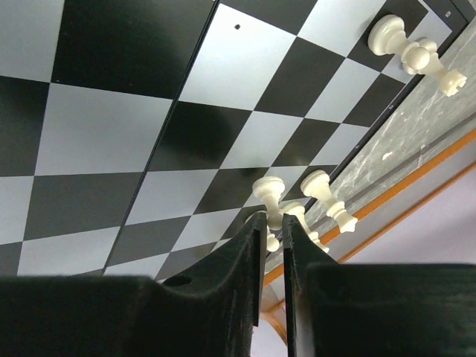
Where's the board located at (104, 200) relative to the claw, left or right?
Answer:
left
